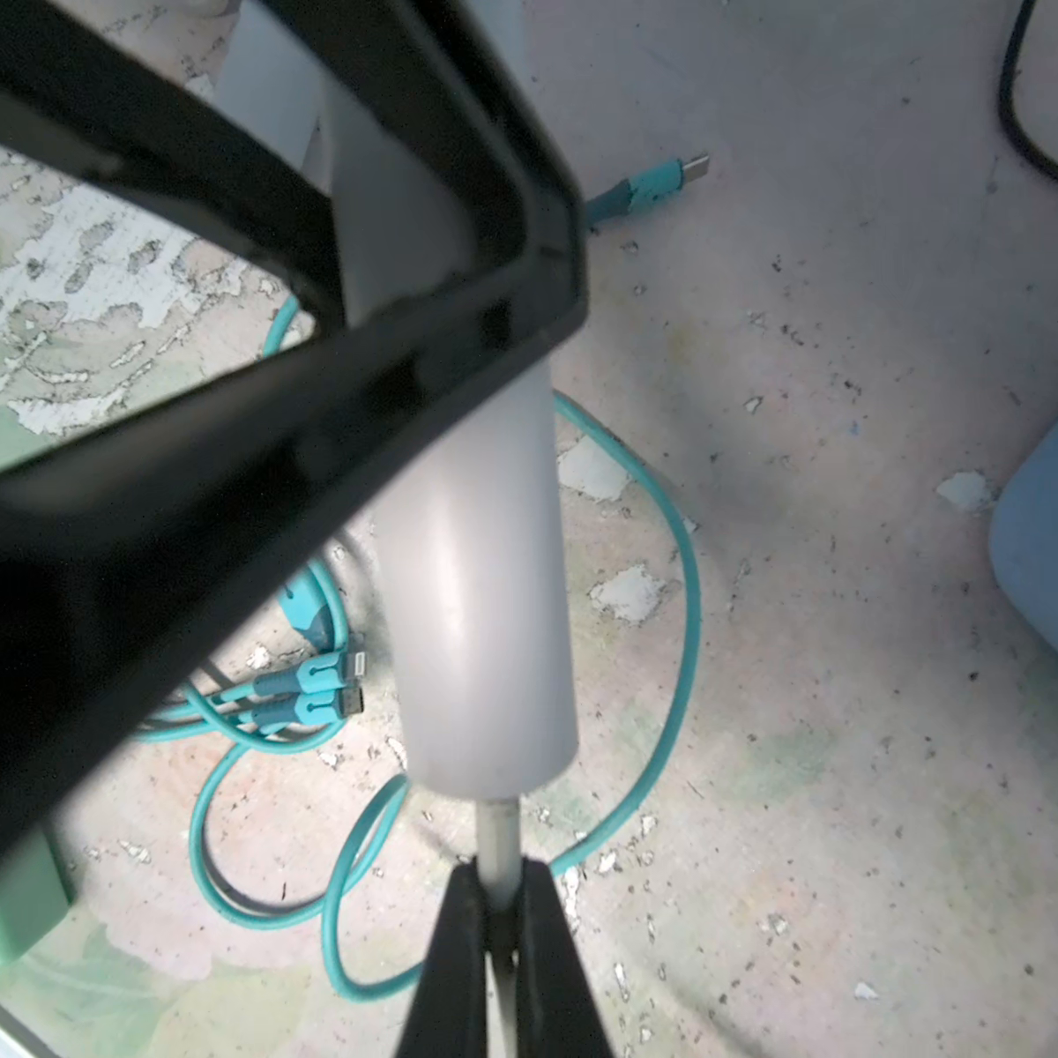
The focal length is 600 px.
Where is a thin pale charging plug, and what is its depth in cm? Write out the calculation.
Position in the image: (497, 837)
Edges: (496, 800), (501, 910)
Size in pixels = sqrt((501 - 496)^2 + (910 - 800)^2) = 110 px
Real size ≈ 1.5 cm
Depth = focal length * real size / size in pixels = 600 * 1.5 / 110 = 8.2 cm
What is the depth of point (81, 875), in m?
0.192
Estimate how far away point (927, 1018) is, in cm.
17.1
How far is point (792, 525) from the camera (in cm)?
16.7
